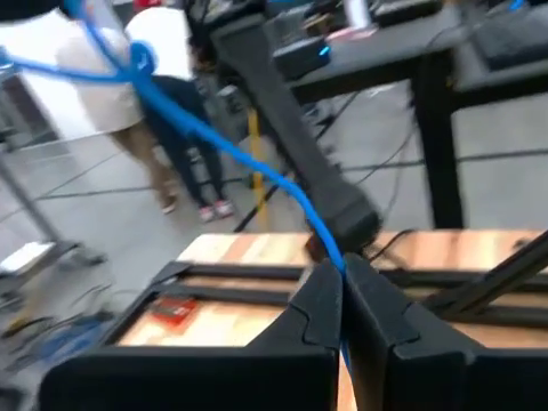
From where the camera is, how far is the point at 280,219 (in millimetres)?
2346

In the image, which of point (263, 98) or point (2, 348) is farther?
point (2, 348)

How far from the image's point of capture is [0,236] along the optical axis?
321.2 centimetres

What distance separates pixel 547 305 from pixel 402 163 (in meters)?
2.097

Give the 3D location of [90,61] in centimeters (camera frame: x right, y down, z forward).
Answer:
(-111.2, -88.2, 236.6)

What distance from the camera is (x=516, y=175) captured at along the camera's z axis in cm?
189.7

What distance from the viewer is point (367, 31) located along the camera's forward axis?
1.044 metres

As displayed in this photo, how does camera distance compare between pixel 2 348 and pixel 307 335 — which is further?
pixel 2 348

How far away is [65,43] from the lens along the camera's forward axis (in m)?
2.370

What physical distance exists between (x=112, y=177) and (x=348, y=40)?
3527mm

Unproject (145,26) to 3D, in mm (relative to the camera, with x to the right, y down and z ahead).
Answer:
(-760, -1065, 2282)

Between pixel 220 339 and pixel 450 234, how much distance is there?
0.376 m

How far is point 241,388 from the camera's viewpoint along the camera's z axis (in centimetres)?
3.5

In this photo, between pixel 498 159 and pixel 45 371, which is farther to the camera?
pixel 498 159

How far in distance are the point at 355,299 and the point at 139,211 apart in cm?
339.8

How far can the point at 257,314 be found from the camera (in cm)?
54.5

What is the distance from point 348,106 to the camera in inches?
146.63

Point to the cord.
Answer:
[323,233]
